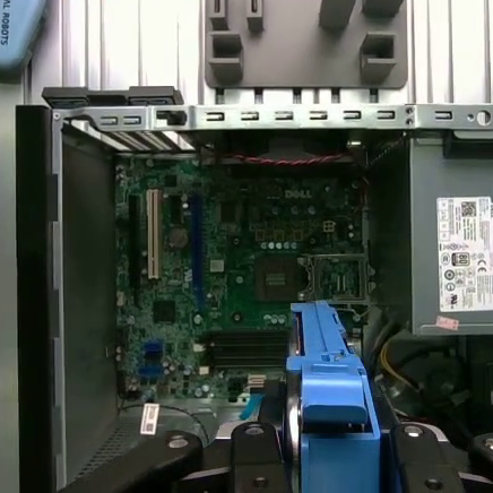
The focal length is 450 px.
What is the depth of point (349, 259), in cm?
43.8
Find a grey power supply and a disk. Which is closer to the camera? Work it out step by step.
Grey power supply: pixel (466, 256), depth ≈ 30.2 cm
Disk: pixel (328, 375), depth ≈ 13.1 cm
Compare the depths: 13.1 < 30.2
Closer to the camera: disk
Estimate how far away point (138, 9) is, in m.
0.456
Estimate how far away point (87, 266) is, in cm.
35.6
